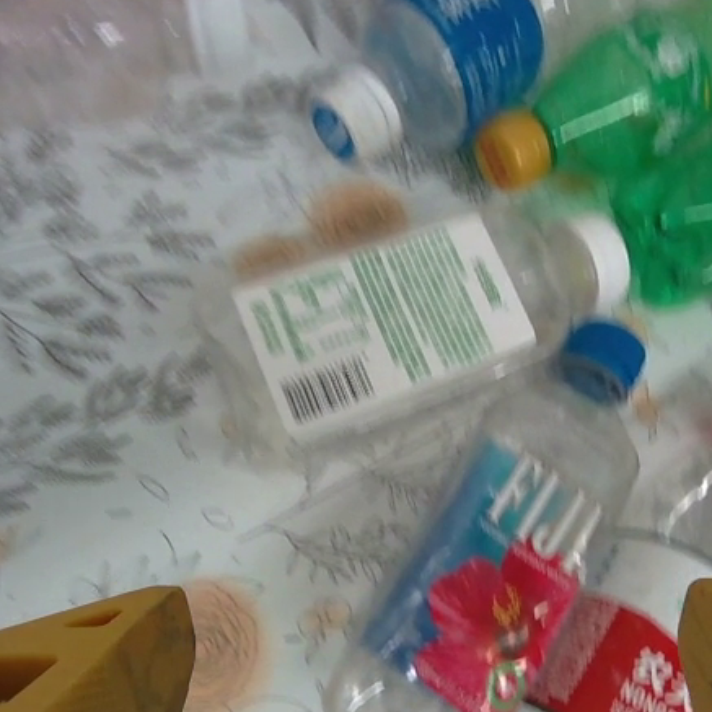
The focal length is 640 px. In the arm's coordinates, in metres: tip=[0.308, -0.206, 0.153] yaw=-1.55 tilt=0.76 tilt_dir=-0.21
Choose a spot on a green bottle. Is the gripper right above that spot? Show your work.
Green bottle: at (699, 57)
Spot straight below the gripper: (351, 587)
Error right in the picture ≈ 0.130 m
Error up in the picture ≈ 0.200 m
Picture right, in the arm's axes = (cos(yaw), sin(yaw)) = (cos(-1.55), sin(-1.55)) = (0.021, -1.000)
Picture up, in the arm's axes = (-sin(yaw), cos(yaw)) = (1.000, 0.021)
Move = error right * picture right + error up * picture up = 0.130 * (0.021, -1.000) + 0.200 * (1.000, 0.021) = (0.203, -0.126) m
New position = tip + move = (0.308, -0.206) + (0.203, -0.126) = (0.511, -0.332) m
Distance to move = sqrt(0.203^2 + (-0.126)^2) = 0.239 m
Lined up (within 0.02 m)? 0.239 >= 0.02, so no
